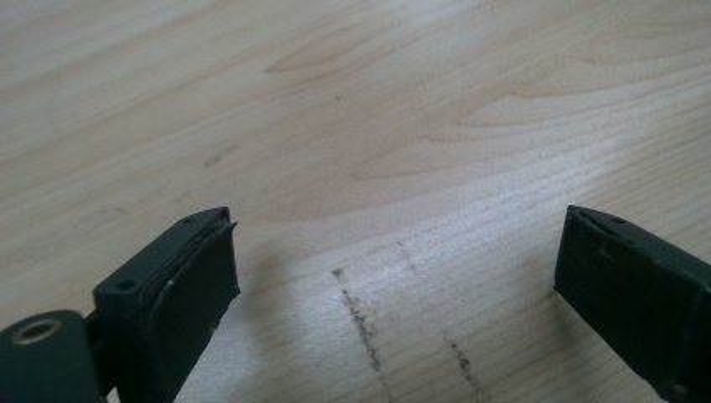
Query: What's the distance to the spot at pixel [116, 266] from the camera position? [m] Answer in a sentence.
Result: The spot at pixel [116, 266] is at a depth of 0.112 m.
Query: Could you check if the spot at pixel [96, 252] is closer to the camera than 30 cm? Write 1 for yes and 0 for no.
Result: 1
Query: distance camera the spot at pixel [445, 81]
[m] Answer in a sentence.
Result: Relative to the camera, the spot at pixel [445, 81] sits at a depth of 0.131 m.
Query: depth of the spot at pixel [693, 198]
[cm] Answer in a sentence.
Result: The estimated depth of the spot at pixel [693, 198] from the camera is 11.0 cm.
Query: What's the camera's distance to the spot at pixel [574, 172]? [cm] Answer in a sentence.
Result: The camera is separated from the spot at pixel [574, 172] by 11.5 cm.
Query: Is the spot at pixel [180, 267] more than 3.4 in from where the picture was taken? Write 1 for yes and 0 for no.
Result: 0
